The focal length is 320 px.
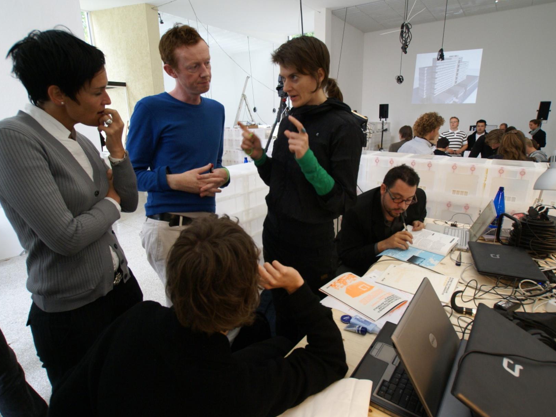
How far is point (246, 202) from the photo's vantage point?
8.68 ft

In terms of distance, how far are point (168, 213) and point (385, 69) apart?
308 inches

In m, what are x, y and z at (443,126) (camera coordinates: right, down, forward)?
(3.88, -1.92, 7.31)

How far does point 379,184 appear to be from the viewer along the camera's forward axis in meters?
2.90

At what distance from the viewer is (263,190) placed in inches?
110

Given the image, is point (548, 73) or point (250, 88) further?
point (250, 88)

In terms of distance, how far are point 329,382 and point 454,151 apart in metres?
5.78

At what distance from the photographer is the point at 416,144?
149 inches

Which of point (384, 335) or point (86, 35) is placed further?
point (86, 35)

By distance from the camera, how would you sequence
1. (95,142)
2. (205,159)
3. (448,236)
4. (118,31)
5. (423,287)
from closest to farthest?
1. (423,287)
2. (205,159)
3. (448,236)
4. (95,142)
5. (118,31)

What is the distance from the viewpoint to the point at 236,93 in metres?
11.3

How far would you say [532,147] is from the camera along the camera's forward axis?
12.9ft

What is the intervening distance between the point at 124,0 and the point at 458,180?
5.77 meters

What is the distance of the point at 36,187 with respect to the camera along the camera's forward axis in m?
0.80

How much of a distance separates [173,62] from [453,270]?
1.53 m

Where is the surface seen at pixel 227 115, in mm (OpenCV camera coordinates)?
(-1715, -3200, 10978)

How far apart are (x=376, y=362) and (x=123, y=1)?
654 centimetres

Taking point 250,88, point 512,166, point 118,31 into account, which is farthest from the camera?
point 250,88

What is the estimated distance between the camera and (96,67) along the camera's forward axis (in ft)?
2.99

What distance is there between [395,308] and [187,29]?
1346mm

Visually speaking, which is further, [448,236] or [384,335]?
[448,236]

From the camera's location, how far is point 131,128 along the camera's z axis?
53.2 inches

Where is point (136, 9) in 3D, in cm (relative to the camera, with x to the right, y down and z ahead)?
(-239, -339, 550)
